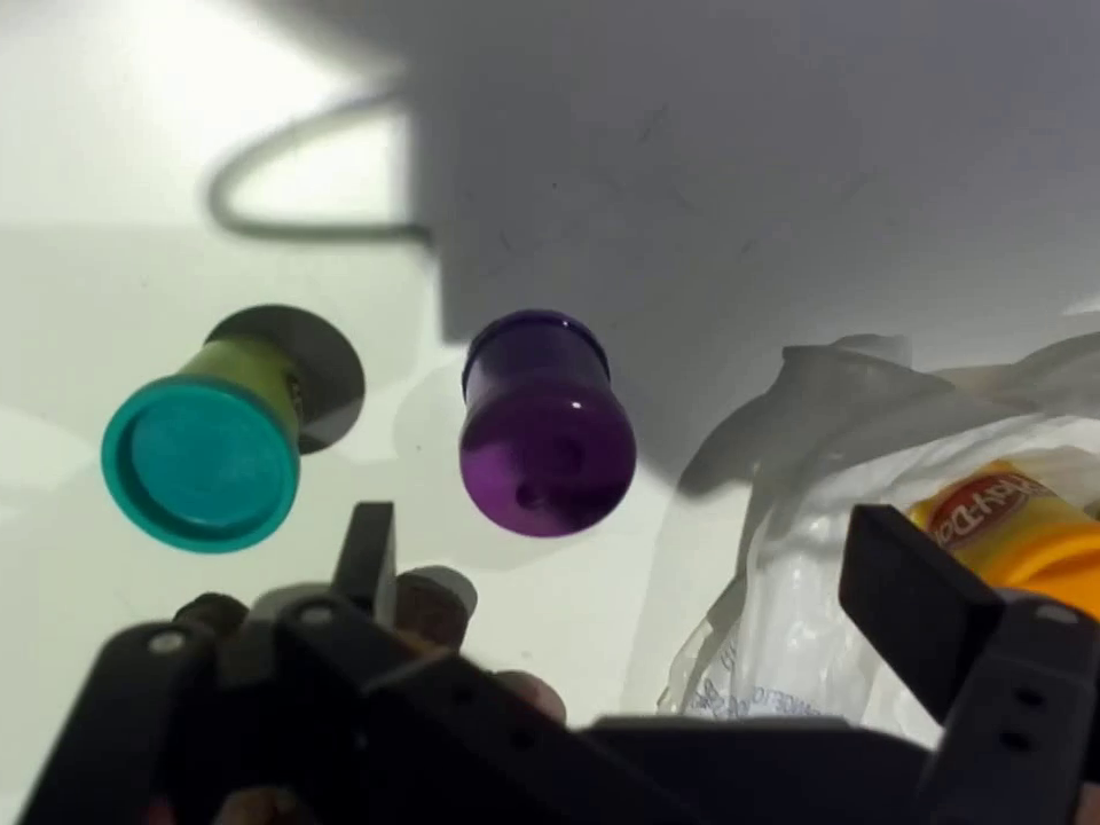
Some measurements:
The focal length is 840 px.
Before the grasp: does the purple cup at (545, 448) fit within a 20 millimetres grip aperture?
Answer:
No
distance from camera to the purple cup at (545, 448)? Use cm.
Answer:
21.0 centimetres
